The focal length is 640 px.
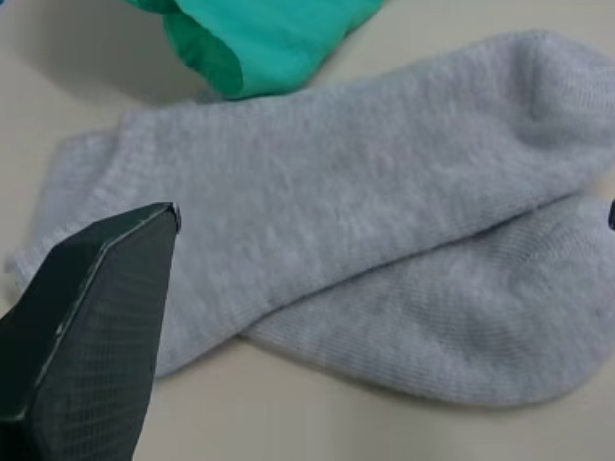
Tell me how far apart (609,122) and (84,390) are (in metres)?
0.162

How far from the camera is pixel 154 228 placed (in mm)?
92

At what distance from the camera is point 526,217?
175 millimetres

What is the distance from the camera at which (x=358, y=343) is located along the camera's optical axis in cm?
17.1

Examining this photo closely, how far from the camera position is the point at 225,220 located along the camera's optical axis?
0.200 meters

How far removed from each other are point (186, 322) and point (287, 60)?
0.365 feet

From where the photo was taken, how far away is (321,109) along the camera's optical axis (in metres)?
0.225

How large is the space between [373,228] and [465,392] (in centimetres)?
5.1

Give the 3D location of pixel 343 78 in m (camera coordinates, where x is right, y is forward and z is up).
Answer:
(0.015, 0.252, 0.061)

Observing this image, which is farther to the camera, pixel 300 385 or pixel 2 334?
pixel 300 385

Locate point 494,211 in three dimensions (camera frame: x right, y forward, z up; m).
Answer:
(0.052, 0.175, 0.005)

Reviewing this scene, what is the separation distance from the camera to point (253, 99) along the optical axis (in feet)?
0.793

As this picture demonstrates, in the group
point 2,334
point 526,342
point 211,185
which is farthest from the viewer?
point 211,185

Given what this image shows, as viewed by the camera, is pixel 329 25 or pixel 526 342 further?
pixel 329 25

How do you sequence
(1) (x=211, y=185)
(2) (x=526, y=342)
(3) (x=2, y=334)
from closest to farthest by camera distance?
1. (3) (x=2, y=334)
2. (2) (x=526, y=342)
3. (1) (x=211, y=185)

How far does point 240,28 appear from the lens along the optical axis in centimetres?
23.8

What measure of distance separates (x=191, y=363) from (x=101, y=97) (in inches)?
5.94

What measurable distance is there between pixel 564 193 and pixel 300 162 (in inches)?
3.24

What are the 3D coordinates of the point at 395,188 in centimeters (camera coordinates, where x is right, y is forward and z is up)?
(2.6, 19.0, 1.3)

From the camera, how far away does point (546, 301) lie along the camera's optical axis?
0.513 feet

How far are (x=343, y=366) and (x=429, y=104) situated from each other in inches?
3.56

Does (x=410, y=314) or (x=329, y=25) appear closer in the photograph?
(x=410, y=314)

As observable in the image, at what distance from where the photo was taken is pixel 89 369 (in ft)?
0.223
